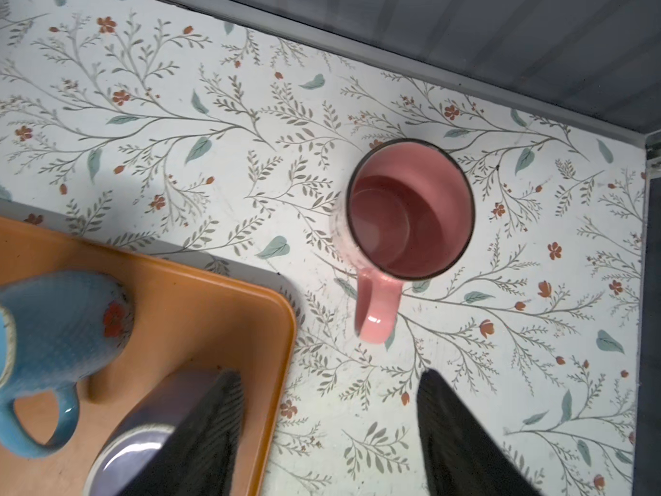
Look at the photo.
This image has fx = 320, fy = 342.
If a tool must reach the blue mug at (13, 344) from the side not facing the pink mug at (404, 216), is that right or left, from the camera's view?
Left

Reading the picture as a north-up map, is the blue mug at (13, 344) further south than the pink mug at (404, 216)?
Yes

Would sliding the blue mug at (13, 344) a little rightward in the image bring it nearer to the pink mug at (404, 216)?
Yes

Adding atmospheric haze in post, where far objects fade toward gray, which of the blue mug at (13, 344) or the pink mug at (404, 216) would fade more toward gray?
The pink mug

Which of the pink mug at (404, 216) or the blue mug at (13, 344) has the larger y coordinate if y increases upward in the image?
The pink mug

